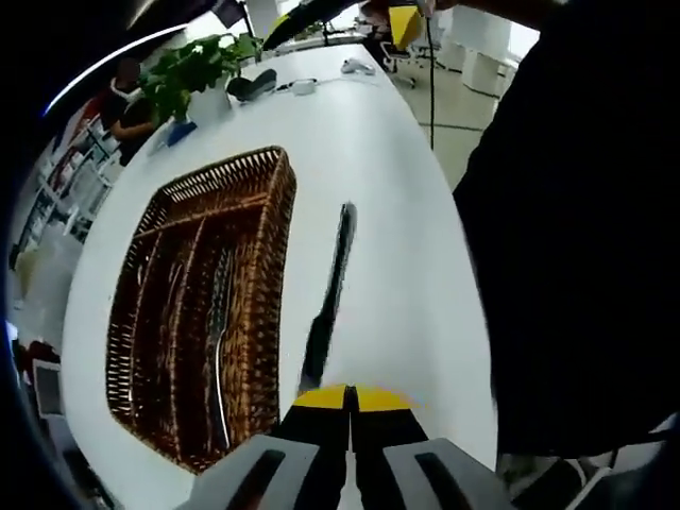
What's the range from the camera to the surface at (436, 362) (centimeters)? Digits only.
17.1
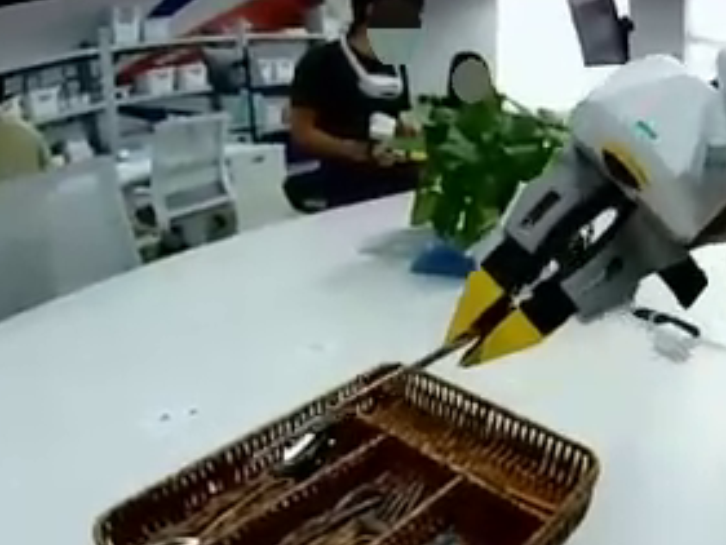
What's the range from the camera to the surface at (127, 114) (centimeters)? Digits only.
475.6
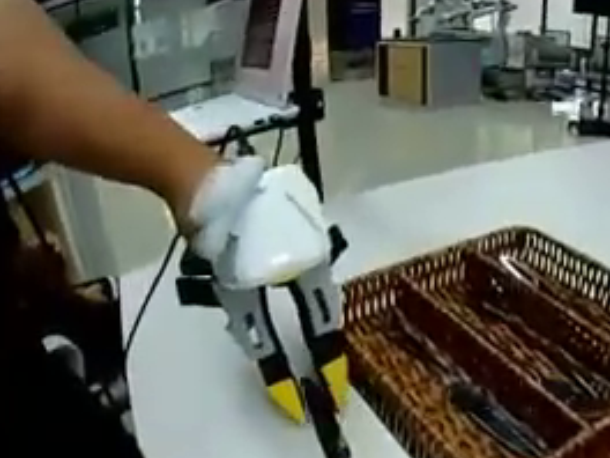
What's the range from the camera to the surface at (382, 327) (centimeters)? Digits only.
45.5
